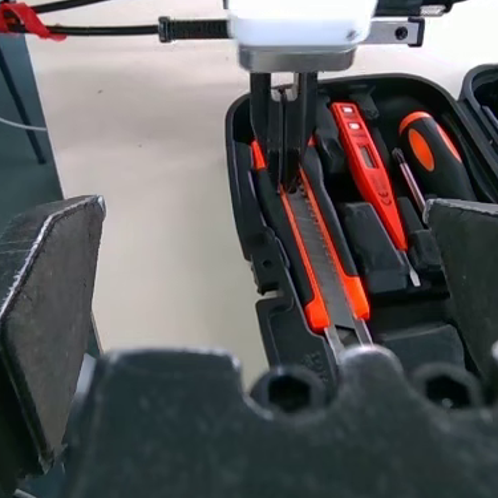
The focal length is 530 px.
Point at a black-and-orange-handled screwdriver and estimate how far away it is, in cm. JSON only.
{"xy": [430, 153], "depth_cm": 27.9}
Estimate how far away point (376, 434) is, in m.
0.04
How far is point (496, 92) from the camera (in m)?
0.32
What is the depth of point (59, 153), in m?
0.31
